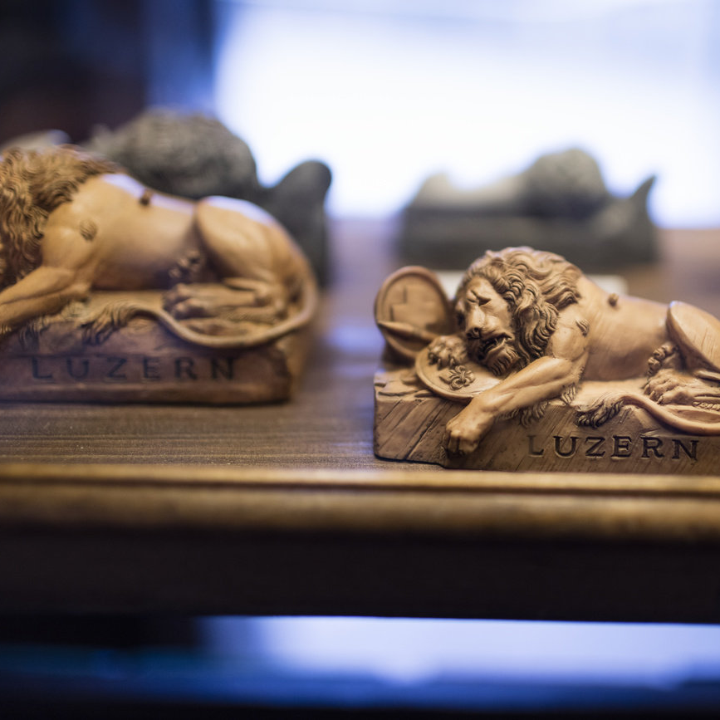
Question: Depth reading at the rectangular base at pixel x=548, y=439, in millimetres? Roughly is fine.
Answer: 259mm

Question: Okay, and how long is the blurred dark sculpture at pixel x=210, y=171, in millimetres? Roughly is fine.
Answer: 118mm

Question: How far is it from the blurred dark sculpture at pixel x=210, y=171 over to the rectangular base at pixel x=548, y=439, in millimetres? Roughly is fine.
Answer: 180mm

